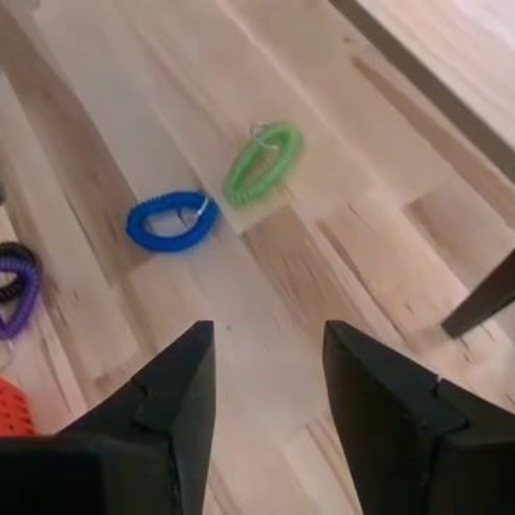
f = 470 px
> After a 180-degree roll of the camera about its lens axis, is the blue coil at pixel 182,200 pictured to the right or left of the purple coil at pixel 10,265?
left
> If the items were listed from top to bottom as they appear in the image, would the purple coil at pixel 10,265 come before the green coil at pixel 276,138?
no
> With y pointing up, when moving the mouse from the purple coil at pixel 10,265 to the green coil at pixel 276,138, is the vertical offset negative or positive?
positive
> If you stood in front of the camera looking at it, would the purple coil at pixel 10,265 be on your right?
yes
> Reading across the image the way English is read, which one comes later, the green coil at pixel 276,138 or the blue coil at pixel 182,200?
the green coil
